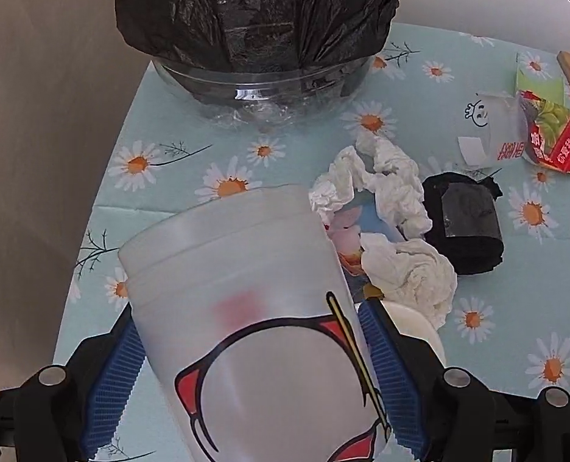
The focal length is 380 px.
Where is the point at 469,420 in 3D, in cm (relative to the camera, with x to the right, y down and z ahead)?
(3.8, 3.8, 6.2)

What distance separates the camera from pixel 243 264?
8.0 cm

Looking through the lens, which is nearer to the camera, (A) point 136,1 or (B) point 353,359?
(B) point 353,359

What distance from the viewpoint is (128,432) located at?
25.6cm

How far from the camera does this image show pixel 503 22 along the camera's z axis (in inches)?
19.03

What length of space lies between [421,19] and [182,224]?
0.599m

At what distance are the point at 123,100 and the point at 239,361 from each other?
801 millimetres

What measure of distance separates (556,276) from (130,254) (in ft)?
1.216

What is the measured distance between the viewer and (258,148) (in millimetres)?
360

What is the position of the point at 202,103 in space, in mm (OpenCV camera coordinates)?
(-77, -121, 336)

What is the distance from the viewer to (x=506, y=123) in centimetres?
28.5

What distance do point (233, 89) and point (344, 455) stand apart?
274mm

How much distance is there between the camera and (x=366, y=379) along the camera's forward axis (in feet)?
0.267

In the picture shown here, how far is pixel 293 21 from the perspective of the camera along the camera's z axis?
214 millimetres

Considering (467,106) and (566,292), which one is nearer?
(566,292)

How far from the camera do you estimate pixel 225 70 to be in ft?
0.842

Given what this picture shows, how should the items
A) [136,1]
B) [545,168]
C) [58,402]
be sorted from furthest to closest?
[545,168], [136,1], [58,402]

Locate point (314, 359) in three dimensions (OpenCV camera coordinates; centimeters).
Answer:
(0.6, 2.7, 7.6)

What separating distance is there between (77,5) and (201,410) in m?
0.706

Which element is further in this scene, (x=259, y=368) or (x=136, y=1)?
(x=136, y=1)

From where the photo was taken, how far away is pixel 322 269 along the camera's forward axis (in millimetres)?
87

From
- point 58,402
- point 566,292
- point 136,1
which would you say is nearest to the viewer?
point 58,402

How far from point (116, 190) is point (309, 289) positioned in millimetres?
320
